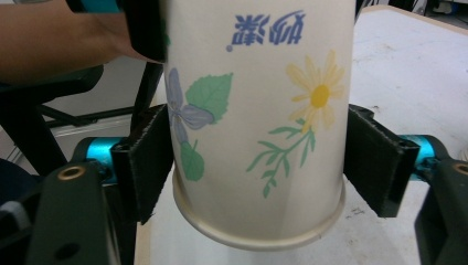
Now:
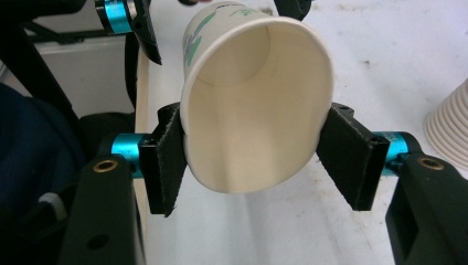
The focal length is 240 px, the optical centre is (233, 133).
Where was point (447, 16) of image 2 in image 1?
[441, 59]
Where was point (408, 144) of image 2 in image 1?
on the gripper
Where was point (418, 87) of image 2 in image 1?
[438, 125]
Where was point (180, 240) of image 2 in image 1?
out of view
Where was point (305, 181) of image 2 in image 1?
[338, 243]
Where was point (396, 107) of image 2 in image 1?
hidden
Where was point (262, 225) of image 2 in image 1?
out of view
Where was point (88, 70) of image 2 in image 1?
hidden
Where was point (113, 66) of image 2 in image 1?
hidden
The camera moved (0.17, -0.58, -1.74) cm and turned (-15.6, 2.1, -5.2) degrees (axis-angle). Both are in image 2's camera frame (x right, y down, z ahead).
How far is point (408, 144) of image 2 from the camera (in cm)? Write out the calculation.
Same point in image 1: it moves with the camera, so can't triangulate
Depth ≈ 8.1 cm
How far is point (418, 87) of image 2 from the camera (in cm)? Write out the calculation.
Same point in image 1: (438, 125)
Lens distortion: small
With the camera's turn undone = (438, 125) rotated by (15.6, -2.1, 5.2) degrees = (433, 78)
Shift in x = 433 − 418 = 15 px
Pixels from centre = 433 − 233 = 200 px
Depth = (focal length × move right − pixels from centre × move ahead) ÷ shift = (240 × 0.17 − 200 × (-1.74)) ÷ 15 = (40.8 − (-348)) ÷ 15 = 388.8 ÷ 15 = 25.9 cm
